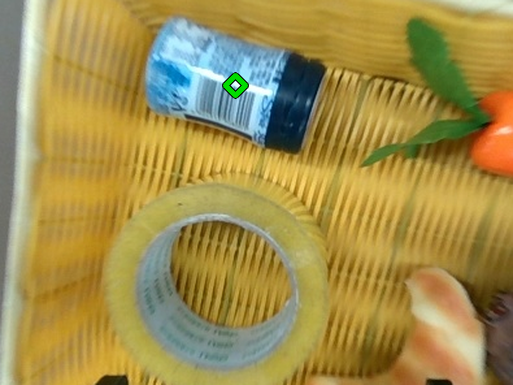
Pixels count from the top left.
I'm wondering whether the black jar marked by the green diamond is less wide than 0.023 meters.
No.
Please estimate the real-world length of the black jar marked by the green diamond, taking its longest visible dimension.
0.08 meters.
